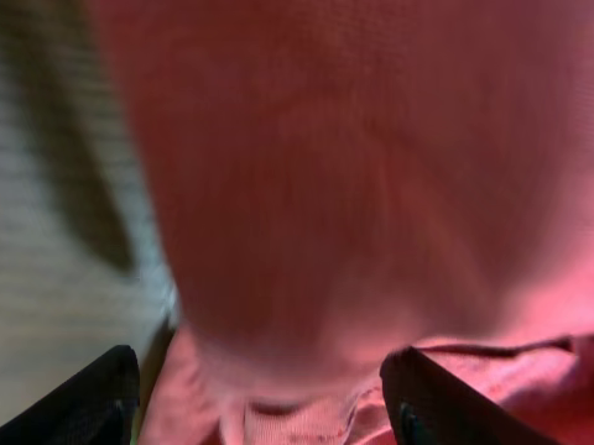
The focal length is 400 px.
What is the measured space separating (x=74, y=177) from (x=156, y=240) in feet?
0.08

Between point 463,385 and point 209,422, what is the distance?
8.8cm

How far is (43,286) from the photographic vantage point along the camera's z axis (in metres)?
0.10

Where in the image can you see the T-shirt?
[359,186]

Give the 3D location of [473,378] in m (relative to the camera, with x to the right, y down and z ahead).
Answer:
(0.054, 0.048, 0.129)

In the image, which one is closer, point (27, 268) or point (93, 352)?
point (27, 268)

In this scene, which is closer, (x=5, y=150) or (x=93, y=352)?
(x=5, y=150)

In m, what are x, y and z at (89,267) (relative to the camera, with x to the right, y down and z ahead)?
(-0.052, 0.011, 0.097)

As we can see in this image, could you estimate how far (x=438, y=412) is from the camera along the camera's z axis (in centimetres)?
7.1

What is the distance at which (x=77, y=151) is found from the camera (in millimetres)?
79

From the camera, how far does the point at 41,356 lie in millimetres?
112

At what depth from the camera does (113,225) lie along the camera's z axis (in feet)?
0.30

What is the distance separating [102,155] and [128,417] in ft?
0.19

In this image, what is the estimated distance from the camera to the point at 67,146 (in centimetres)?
7.8

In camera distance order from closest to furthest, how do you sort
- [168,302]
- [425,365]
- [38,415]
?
[38,415] < [425,365] < [168,302]

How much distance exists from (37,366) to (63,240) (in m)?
0.05

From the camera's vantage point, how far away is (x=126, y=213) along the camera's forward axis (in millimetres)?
90

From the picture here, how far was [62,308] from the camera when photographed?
0.338 feet
